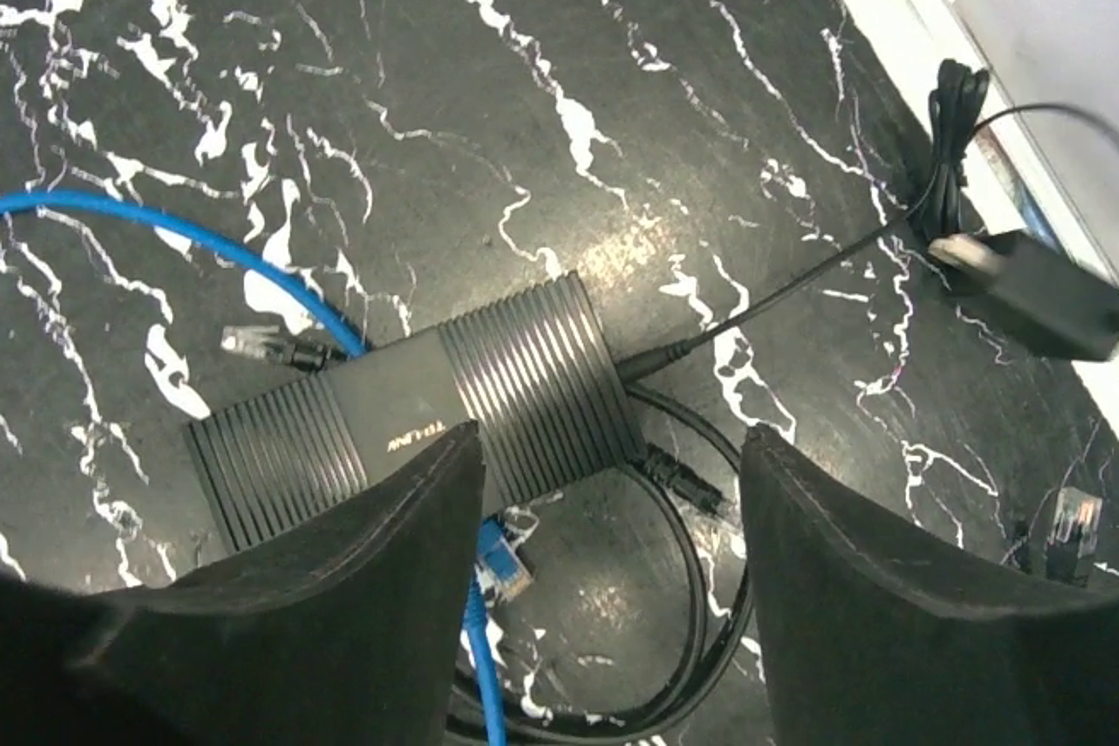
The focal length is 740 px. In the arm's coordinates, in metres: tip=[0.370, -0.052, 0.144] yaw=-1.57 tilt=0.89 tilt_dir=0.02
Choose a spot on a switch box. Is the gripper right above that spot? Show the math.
Switch box: pixel (374, 413)
Going straight down, the gripper lands at: (617, 404)
Error right in the picture ~ -0.081 m
Error up in the picture ~ -0.002 m
Picture right, in the arm's axes = (cos(yaw), sin(yaw)) = (cos(-1.57), sin(-1.57)) = (0.001, -1.000)
Picture up, in the arm's axes = (-sin(yaw), cos(yaw)) = (1.000, 0.001)
Move = error right * picture right + error up * picture up = -0.081 * (0.001, -1.000) + (-0.002) * (1.000, 0.001) = (-0.002, 0.081) m
New position = tip + move = (0.370, -0.052) + (-0.002, 0.081) = (0.368, 0.029) m
Length of the move = sqrt((-0.002)**2 + 0.081**2) = 0.081 m
Lined up (within 0.02 m)? 0.081 >= 0.02, so no
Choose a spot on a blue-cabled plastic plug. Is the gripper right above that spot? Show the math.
Blue-cabled plastic plug: pixel (502, 562)
Going straight down, the gripper lands at: (617, 404)
Error right in the picture ~ -0.043 m
Error up in the picture ~ -0.059 m
Picture right, in the arm's axes = (cos(yaw), sin(yaw)) = (cos(-1.57), sin(-1.57)) = (0.001, -1.000)
Picture up, in the arm's axes = (-sin(yaw), cos(yaw)) = (1.000, 0.001)
Move = error right * picture right + error up * picture up = -0.043 * (0.001, -1.000) + (-0.059) * (1.000, 0.001) = (-0.059, 0.043) m
New position = tip + move = (0.370, -0.052) + (-0.059, 0.043) = (0.311, -0.009) m
Length of the move = sqrt((-0.059)**2 + 0.043**2) = 0.073 m
Lined up (within 0.02 m)? 0.073 >= 0.02, so no
